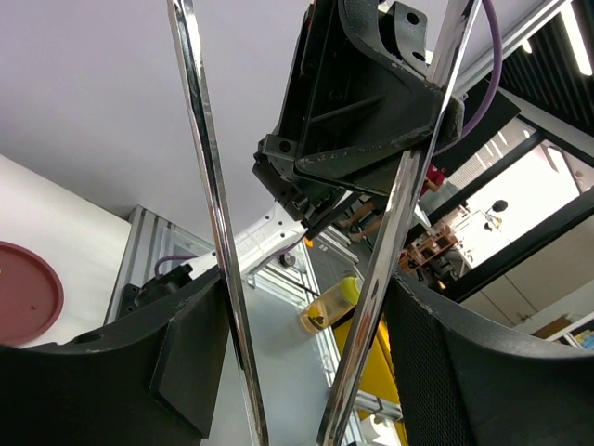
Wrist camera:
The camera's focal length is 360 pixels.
shallower of the point at (x=511, y=276) and the point at (x=329, y=291):
The point at (x=329, y=291).
the point at (x=361, y=161) observed depth:
14.9 centimeters.
distance camera to the point at (x=486, y=294):
387.7 centimeters.
the point at (x=200, y=107) z-depth:
8.9 centimeters.
the point at (x=542, y=38) range from camera:
325.7 centimeters.
the point at (x=230, y=412) range from camera:
57.0 centimeters.
